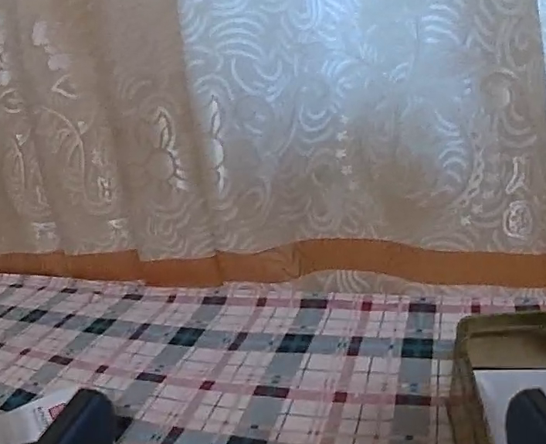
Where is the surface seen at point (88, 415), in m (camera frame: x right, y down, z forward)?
(-0.041, 0.041, 0.090)

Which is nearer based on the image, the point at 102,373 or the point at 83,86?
the point at 102,373

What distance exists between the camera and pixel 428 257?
0.37m

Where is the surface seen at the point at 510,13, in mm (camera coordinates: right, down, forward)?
(157, -145, 269)

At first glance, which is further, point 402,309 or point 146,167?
point 146,167

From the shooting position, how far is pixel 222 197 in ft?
1.27

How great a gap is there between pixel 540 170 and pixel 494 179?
37 millimetres

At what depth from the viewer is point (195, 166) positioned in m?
0.39

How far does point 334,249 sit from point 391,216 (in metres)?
0.06

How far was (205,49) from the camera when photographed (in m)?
0.34

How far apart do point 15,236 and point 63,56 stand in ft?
0.70

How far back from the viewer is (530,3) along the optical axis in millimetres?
267

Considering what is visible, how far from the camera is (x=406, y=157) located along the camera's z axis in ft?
1.16

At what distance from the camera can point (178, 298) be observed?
0.41 metres

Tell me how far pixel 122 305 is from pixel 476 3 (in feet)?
1.24

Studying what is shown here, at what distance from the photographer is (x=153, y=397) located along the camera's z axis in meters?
0.28

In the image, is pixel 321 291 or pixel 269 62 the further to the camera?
pixel 321 291

